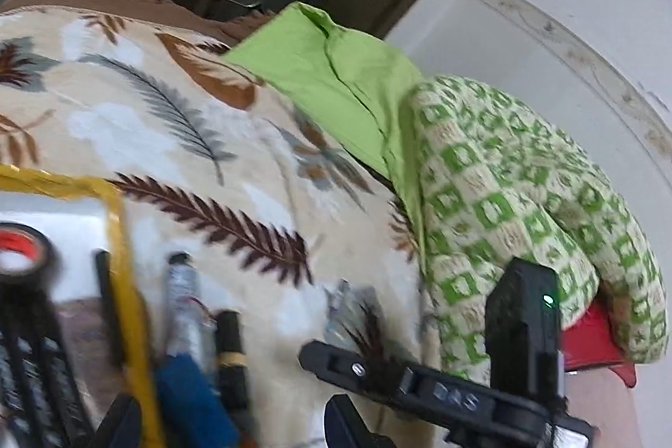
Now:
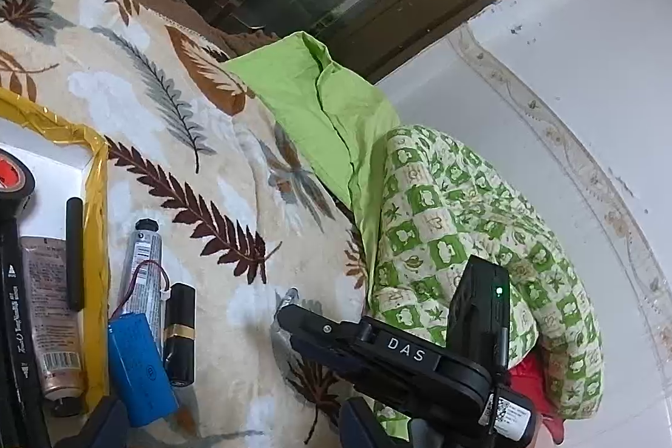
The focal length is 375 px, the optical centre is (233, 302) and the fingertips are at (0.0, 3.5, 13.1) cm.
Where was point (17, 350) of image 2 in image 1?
[73, 420]
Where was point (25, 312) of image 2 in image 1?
[73, 381]
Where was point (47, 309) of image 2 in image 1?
[93, 372]
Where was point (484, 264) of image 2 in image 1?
[529, 265]
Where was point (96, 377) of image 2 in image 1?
[152, 427]
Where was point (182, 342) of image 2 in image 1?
[232, 370]
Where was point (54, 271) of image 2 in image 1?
[93, 331]
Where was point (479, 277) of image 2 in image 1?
[525, 284]
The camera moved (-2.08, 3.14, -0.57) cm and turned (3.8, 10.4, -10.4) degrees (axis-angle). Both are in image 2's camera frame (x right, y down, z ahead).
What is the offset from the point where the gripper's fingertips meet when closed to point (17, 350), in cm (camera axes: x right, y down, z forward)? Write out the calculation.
In image 1: (73, 420)
Lens distortion: large, but it has little effect on this depth
With the camera's turn undone = (73, 420) rotated by (-3.8, -10.4, 10.4) degrees = (-45, 421)
Disparity in y = 421 − 350 = 71 px
Pixels from centre = 421 − 302 = 119 px
Depth = (focal length × move down − pixels from centre × move ahead) ÷ disparity = (375 × 3.14 − 119 × (-0.57)) ÷ 71 = (1177.5 − (-67.83)) ÷ 71 = 1245.33 ÷ 71 = 17.5 cm
Right of the camera ≈ -11.4 cm
Down from the camera ≈ 2.6 cm
Offset = (right, down, depth) − fingertips = (-11.4, 2.6, 17.5) − (0.0, 3.5, 13.1) = (-11.4, -0.9, 4.4) cm
If I closed now, would that point be between the fingertips? no
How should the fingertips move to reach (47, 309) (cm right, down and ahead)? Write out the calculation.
In image 1: (93, 372)
Lens distortion: large, but it has little effect on this depth
With the camera's turn undone = (93, 372) rotated by (-3.8, -10.4, 10.4) degrees = (-8, 370)
Disparity in y = 370 − 309 = 61 px
Pixels from centre = 370 − 302 = 68 px
Depth = (focal length × move down − pixels from centre × move ahead) ÷ disparity = (375 × 3.14 − 68 × (-0.57)) ÷ 61 = (1177.5 − (-38.76)) ÷ 61 = 1216.26 ÷ 61 = 19.9 cm
Right of the camera ≈ -10.8 cm
Down from the camera ≈ 0.4 cm
Offset = (right, down, depth) − fingertips = (-10.8, 0.4, 19.9) − (0.0, 3.5, 13.1) = (-10.8, -3.1, 6.8) cm
If I closed now, would that point be between the fingertips? no
